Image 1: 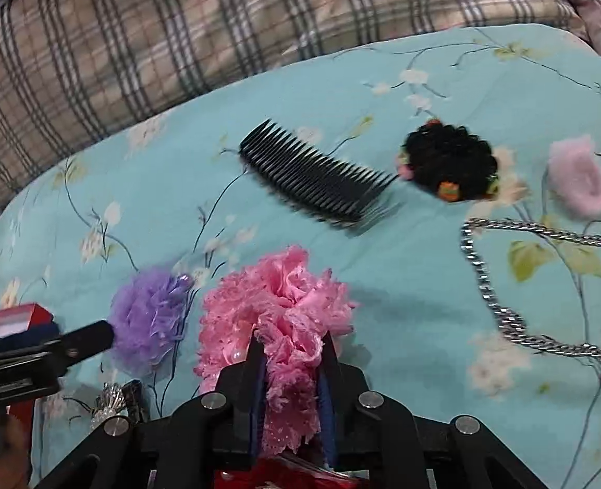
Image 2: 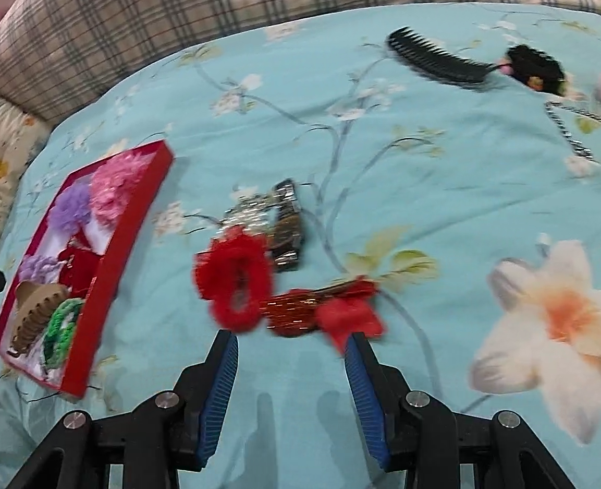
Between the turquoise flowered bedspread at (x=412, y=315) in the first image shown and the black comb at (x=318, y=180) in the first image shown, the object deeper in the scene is the black comb.
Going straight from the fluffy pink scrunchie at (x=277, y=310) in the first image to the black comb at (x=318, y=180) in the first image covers 13.1 cm.
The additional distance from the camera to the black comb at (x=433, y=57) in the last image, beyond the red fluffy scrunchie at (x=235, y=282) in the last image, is 6.8 cm.
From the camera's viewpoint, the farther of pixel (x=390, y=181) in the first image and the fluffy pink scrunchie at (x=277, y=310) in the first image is pixel (x=390, y=181) in the first image.
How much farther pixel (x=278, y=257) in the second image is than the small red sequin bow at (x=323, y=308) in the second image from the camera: 5.4 cm.
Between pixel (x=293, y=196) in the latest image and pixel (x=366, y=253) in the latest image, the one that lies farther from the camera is pixel (x=293, y=196) in the latest image.
